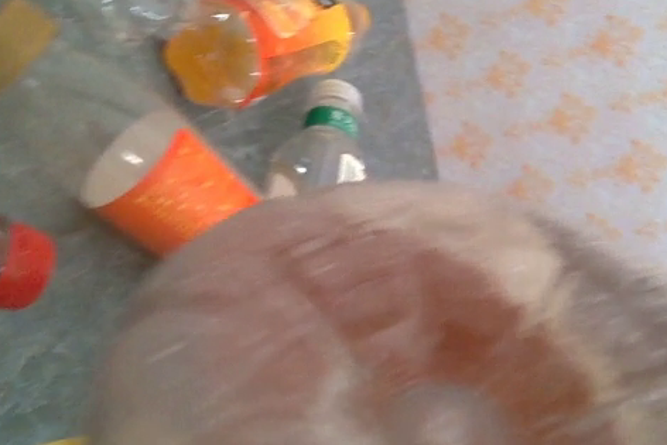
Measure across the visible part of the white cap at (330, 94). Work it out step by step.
Actual span ≈ 3.7 cm
Opposite edges: (313, 91), (362, 100)
Span in pixels = √((362 - 313)² + (100 - 91)²) = 50 px
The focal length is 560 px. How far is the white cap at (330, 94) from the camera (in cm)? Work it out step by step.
Distance from the camera = focal length · actual span / span in pixels = 560 · 3.7 / 50 = 41.4 cm
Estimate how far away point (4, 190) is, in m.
0.229
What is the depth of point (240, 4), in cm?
29.3
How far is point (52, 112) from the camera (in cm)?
24.6
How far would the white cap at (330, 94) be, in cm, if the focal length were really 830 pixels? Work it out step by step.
Distance from the camera = focal length · actual span / span in pixels = 830 · 3.7 / 50 = 61.4 cm
